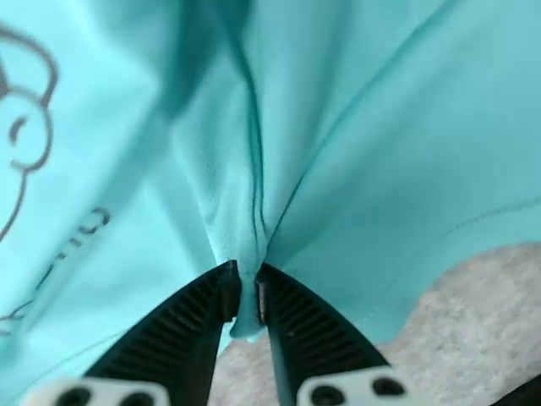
the spot at (489, 21) range from camera: 11 cm
the spot at (158, 102) distance from lens: 12 cm
which nearer the spot at (341, 160) or the spot at (146, 323): The spot at (146, 323)
the spot at (211, 320) or the spot at (182, 156) farther away: The spot at (182, 156)
the spot at (473, 334) depth (from camera): 18 cm
